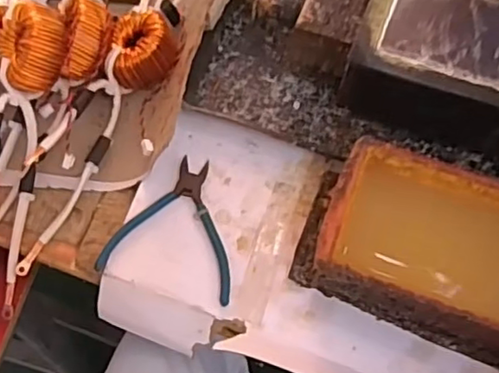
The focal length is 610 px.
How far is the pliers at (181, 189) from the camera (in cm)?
58.2
